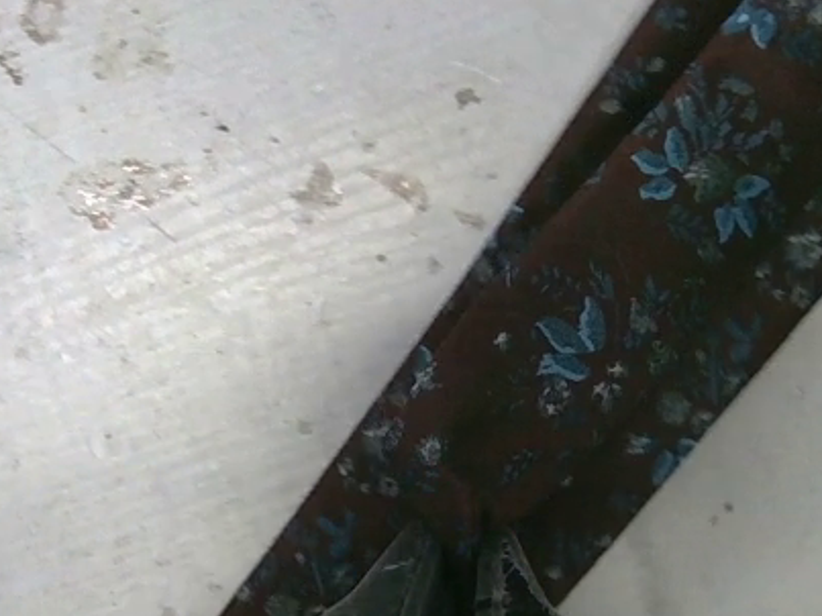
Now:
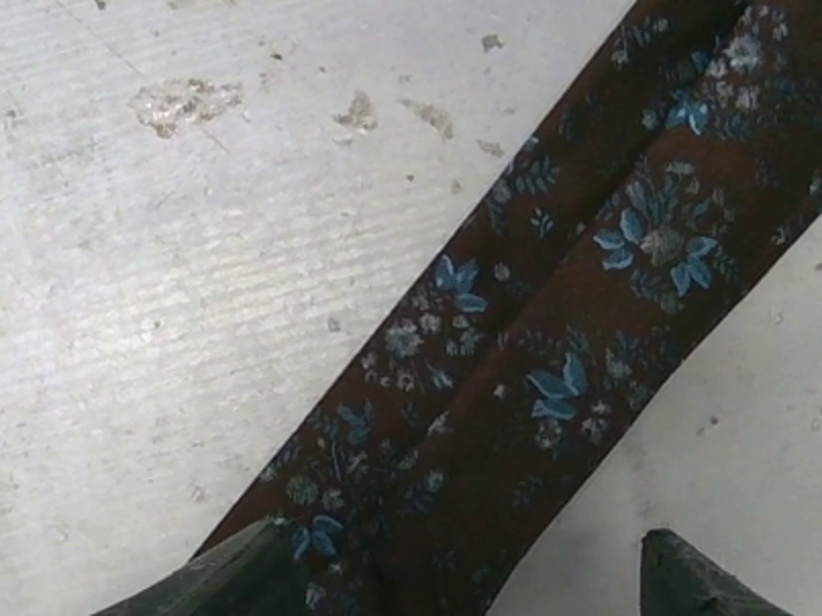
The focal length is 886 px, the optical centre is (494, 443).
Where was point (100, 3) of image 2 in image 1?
[16, 77]
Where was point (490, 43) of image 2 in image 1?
[466, 99]
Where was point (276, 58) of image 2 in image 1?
[221, 129]
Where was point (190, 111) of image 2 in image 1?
[128, 196]
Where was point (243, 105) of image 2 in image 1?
[188, 186]
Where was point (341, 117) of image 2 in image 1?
[299, 193]
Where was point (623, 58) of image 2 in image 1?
[618, 113]
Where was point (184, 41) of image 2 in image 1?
[116, 117]
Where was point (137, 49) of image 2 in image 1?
[63, 129]
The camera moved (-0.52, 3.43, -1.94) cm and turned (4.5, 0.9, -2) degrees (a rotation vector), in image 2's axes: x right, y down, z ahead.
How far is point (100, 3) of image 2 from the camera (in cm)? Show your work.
Match in image 1: (16, 77)
Lens distortion: small
Without the rotation = (16, 77) rotated by (-4.5, -0.9, 2) degrees = (24, 137)
Disparity in y = 137 - 3 = 134 px
Pixels from centre = 137 - 443 = -306 px
Depth = (focal length × move down - pixels from centre × move ahead) / disparity = (886 × 3.43 - (-306) × (-1.94)) / 134 = (3038.98 - 593.64) / 134 = 2445.34 / 134 = 18.2 cm
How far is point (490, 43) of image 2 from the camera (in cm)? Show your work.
Match in image 1: (466, 99)
Lens distortion: small
Without the rotation = (466, 99) rotated by (-4.5, -0.9, 2) degrees = (464, 176)
Disparity in y = 176 - 43 = 133 px
Pixels from centre = 176 - 443 = -267 px
Depth = (focal length × move down - pixels from centre × move ahead) / disparity = (886 × 3.43 - (-267) × (-1.94)) / 133 = (3038.98 - 517.98) / 133 = 2521 / 133 = 19.0 cm
